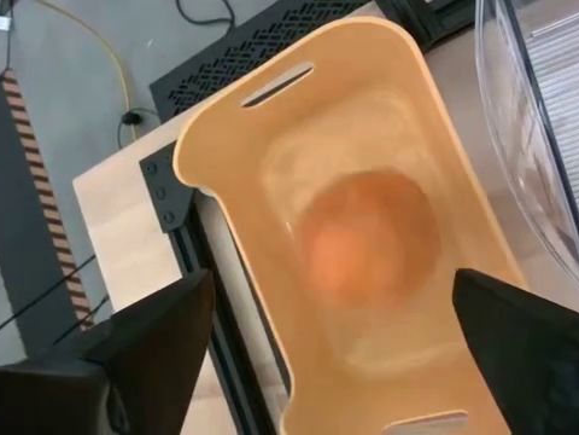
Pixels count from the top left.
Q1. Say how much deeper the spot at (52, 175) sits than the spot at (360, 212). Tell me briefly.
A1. Approximately 1.40 metres.

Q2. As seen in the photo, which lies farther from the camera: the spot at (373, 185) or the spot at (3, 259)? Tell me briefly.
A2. I'd go with the spot at (3, 259).

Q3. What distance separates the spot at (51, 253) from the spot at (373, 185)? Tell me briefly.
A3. About 1.83 metres.

